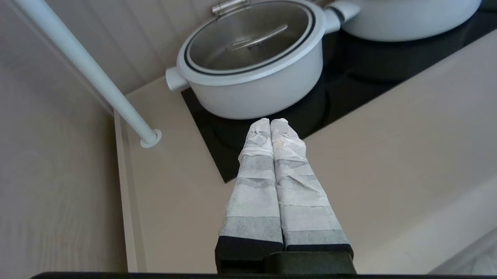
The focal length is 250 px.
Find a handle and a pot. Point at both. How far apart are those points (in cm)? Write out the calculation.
Handle: at (247, 43), depth ~ 68.8 cm
Pot: at (263, 43), depth ~ 69.1 cm
Offset in the image plane ~ 4.2 cm
Depth offset = 69.1 - 68.8 = 0.3 cm
Total distance = sqrt(offset in the image plane**2 + depth offset**2) = sqrt(4.2**2 + 0.3**2) = 4.2 cm
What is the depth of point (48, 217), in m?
0.360
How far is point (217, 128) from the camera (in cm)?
57.9
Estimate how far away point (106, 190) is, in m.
0.523
